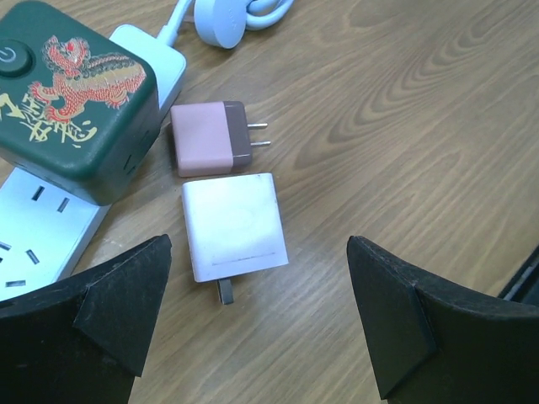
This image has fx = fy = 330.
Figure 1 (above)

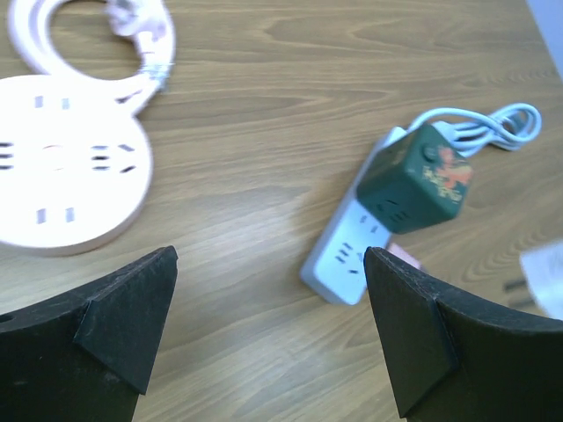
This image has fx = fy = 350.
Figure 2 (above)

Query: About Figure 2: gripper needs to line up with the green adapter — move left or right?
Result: right
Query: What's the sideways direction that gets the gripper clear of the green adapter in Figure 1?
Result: right
